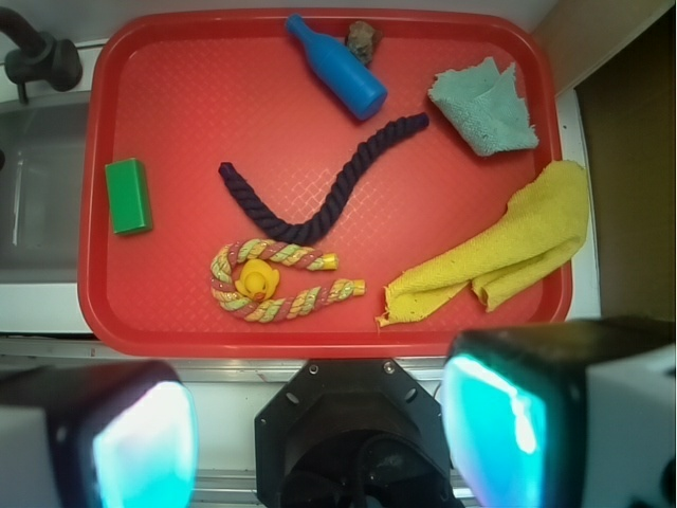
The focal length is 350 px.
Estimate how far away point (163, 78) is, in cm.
30.0
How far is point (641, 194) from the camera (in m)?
0.254
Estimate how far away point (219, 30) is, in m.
0.299
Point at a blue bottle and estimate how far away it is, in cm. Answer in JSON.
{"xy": [339, 68], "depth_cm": 27.8}
